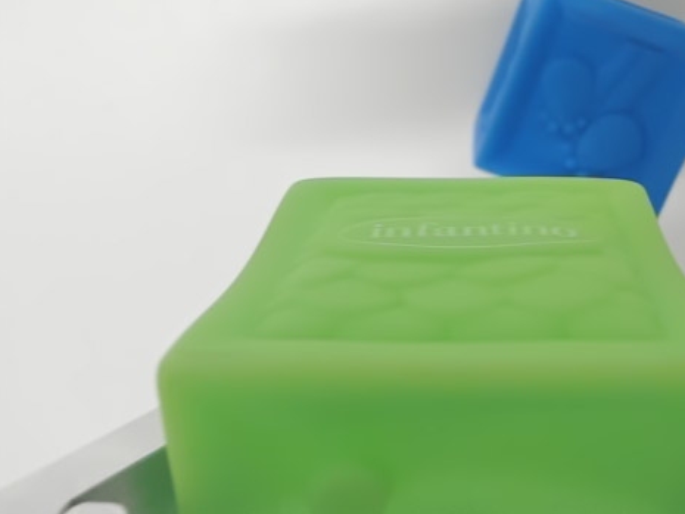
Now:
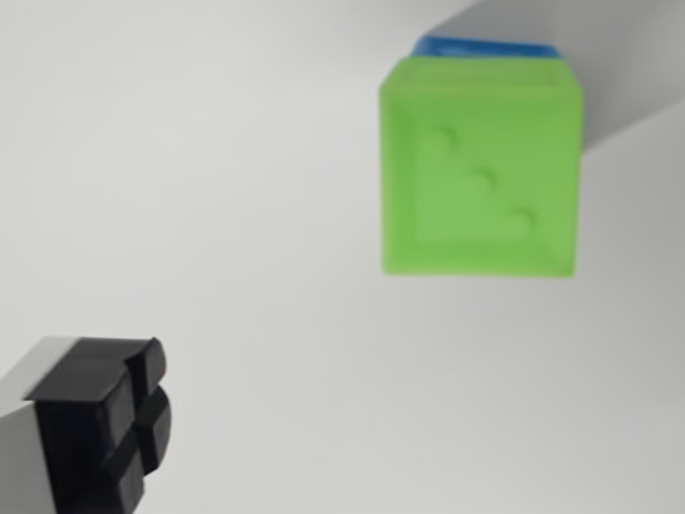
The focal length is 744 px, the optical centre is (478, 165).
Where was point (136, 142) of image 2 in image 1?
[147, 2]
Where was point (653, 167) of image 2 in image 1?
out of view
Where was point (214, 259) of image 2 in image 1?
[203, 174]
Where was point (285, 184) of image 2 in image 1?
[318, 105]
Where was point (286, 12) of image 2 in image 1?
out of view
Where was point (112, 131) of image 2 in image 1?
out of view
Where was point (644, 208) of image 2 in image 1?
out of view
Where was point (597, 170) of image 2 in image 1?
out of view
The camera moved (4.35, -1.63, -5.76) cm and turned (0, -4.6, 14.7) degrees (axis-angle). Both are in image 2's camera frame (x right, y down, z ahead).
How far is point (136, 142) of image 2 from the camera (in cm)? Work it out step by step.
In image 1: (147, 2)
Lens distortion: small
Corrected for the turn = (147, 2) rotated by (0, 4.6, -14.7) degrees = (187, 86)
Shift in y = 86 − 142 = -56 px
Pixels from centre = 86 − 165 = -79 px
Depth = (focal length × move down − pixels from centre × move ahead) / shift = (744 × (-1.63) − (-79) × (-5.76)) / (-56) = (-1212.72 − 455.04) / (-56) = -1667.76 / (-56) = 29.8 cm
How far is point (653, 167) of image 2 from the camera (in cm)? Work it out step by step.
In image 1: out of view, so can't triangulate
Depth ≈ 30.7 cm
